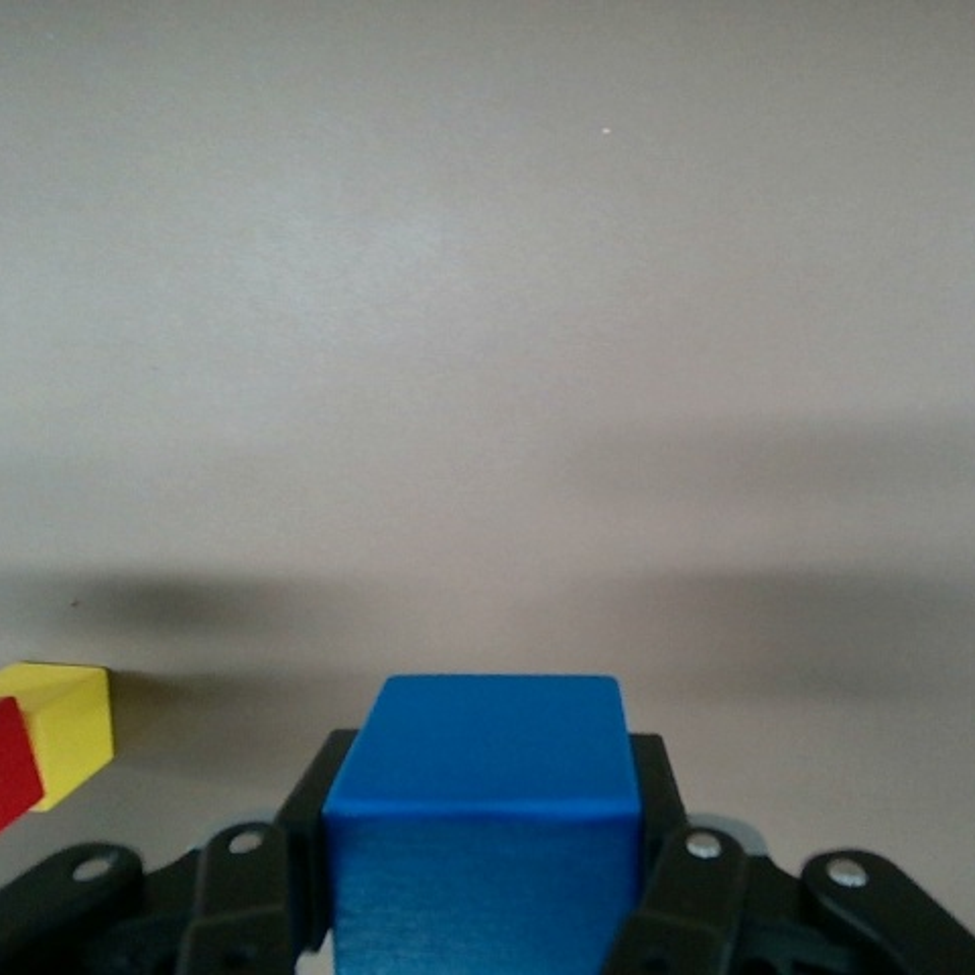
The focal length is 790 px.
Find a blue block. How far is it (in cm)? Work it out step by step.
Position in the image: (482, 813)
Endpoints: (326, 825), (638, 825)
Apparent span = 638 - 326 = 312 px
Real span ≈ 5.0 cm
Depth = focal length · real span / apparent span = 790 · 5.0 / 312 = 12.7 cm
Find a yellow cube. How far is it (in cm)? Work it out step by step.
Position in the image: (63, 699)
Endpoints: (6, 668), (96, 768)
Apparent span = √((96 - 6)² + (768 - 668)²) = 135 px
Real span ≈ 6.5 cm
Depth = focal length · real span / apparent span = 790 · 6.5 / 135 = 38.0 cm
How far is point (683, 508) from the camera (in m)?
0.35
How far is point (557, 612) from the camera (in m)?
0.36
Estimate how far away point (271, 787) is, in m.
0.39
